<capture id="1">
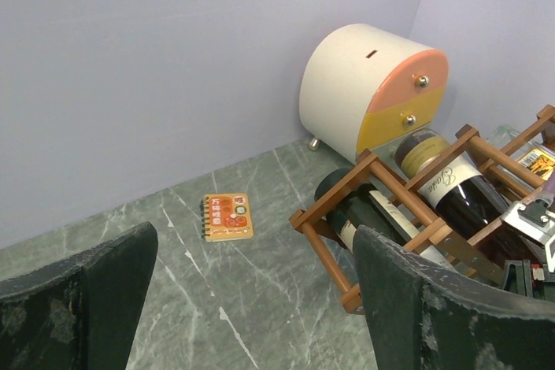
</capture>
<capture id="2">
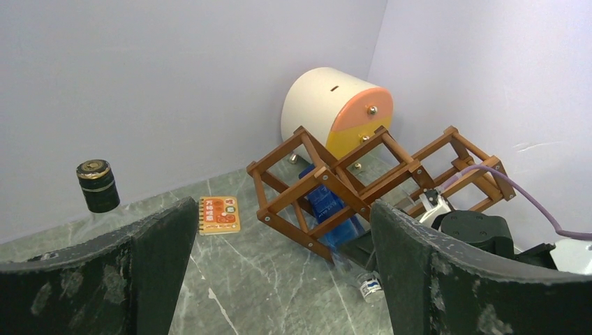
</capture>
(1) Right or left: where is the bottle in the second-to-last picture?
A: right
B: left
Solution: A
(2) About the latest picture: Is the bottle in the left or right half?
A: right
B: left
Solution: B
